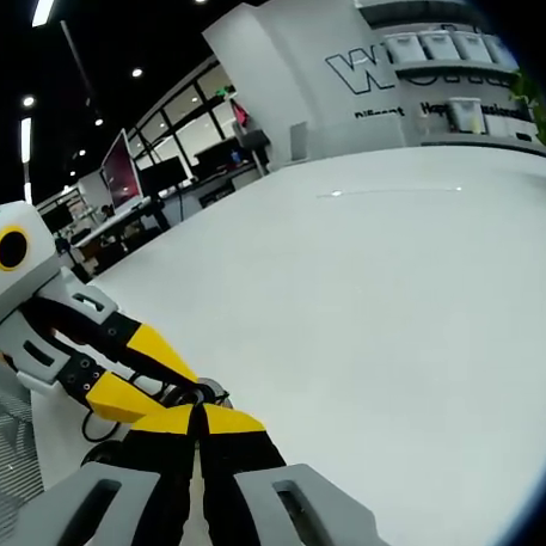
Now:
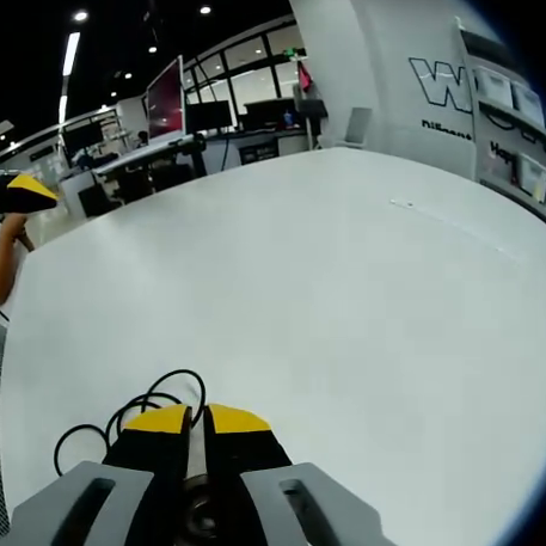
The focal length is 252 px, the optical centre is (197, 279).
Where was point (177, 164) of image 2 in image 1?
[146, 229]
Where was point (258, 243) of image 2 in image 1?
[214, 262]
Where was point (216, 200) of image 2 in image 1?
[180, 244]
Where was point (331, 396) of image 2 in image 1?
[274, 329]
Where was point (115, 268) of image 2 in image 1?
hidden
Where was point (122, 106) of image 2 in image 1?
[83, 184]
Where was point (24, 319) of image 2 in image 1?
hidden
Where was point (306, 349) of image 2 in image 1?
[252, 310]
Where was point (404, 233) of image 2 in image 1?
[330, 215]
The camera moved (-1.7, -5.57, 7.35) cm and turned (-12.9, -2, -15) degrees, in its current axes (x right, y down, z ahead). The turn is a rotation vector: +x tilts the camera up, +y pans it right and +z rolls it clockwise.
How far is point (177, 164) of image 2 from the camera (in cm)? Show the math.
Match in image 1: (146, 229)
Lens distortion: too large to triangulate
Depth ≈ 225.9 cm
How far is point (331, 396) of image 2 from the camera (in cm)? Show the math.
Match in image 1: (274, 329)
Lens distortion: too large to triangulate
Depth ≈ 12.0 cm
